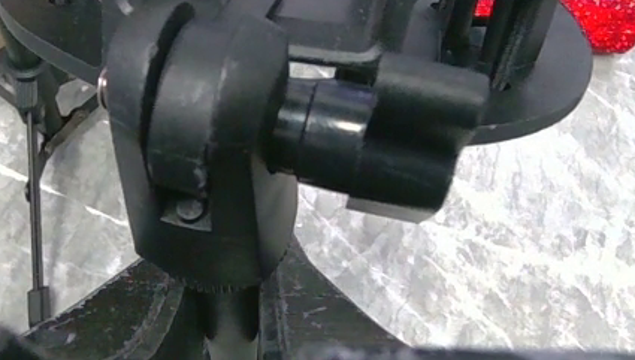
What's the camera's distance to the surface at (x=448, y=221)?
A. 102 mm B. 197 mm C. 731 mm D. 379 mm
D
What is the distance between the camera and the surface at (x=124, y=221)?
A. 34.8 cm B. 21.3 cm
A
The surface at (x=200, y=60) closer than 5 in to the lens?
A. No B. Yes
B
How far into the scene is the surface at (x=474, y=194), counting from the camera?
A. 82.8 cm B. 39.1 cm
B
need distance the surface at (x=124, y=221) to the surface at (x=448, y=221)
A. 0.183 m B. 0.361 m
A
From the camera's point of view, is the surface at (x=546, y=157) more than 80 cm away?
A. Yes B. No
B
